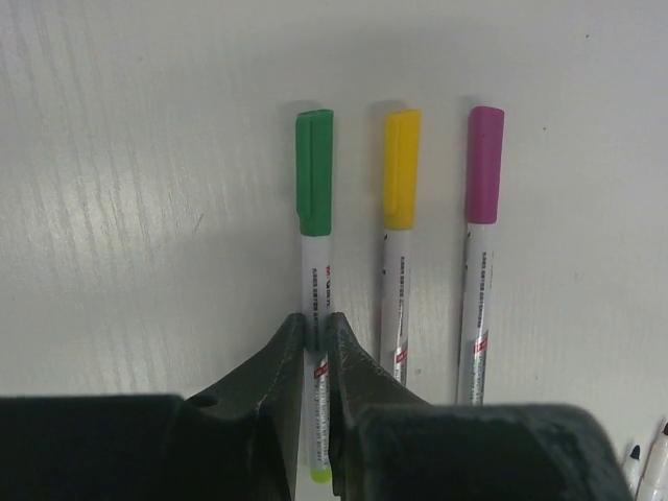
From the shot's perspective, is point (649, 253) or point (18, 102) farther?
point (649, 253)

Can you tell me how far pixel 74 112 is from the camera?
120mm

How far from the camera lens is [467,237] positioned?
0.517 ft

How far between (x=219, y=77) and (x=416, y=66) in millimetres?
67

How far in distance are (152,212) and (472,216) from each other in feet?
0.370

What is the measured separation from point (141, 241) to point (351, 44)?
0.095m

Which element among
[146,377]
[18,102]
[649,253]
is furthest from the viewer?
[649,253]

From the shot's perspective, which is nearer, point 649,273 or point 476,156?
point 476,156

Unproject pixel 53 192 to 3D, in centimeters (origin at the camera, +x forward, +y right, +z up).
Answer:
(12.3, -8.7, 1.9)

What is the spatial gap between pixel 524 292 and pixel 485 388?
4.6 centimetres

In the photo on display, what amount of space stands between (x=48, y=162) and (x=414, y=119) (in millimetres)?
115

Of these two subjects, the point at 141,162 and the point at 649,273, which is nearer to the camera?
the point at 141,162

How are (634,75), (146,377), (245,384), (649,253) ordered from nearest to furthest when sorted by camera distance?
(245,384), (146,377), (634,75), (649,253)

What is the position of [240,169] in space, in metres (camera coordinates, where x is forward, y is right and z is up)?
(0.134, -0.033, 0.028)

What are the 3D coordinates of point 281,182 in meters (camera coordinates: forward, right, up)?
(0.139, -0.020, 0.025)

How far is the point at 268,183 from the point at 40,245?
74 mm

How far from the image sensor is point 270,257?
5.64 inches

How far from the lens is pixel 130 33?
0.390 ft

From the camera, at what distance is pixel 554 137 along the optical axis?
160 millimetres

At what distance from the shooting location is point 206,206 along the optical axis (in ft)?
0.441

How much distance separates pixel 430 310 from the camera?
164 mm

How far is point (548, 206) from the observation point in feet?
0.546

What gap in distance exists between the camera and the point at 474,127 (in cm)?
14.5
